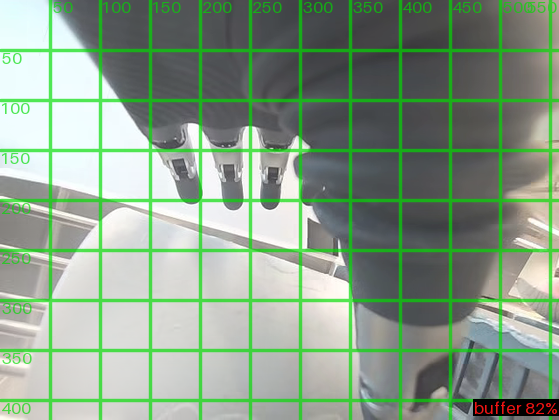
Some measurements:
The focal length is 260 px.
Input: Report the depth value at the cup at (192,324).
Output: 4.5 inches
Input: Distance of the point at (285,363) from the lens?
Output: 4.5 inches
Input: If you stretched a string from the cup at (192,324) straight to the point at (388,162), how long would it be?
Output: 4.1 inches
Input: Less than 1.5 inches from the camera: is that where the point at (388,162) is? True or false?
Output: false
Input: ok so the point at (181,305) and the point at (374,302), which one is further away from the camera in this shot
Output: the point at (181,305)
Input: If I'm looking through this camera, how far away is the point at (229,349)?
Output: 4.5 inches
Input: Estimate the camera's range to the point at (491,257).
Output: 2.6 inches
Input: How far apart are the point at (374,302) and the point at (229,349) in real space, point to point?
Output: 2.9 inches
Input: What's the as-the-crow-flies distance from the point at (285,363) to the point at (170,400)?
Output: 1.8 inches
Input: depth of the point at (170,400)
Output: 3.9 inches
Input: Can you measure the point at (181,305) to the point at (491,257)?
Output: 4.6 inches
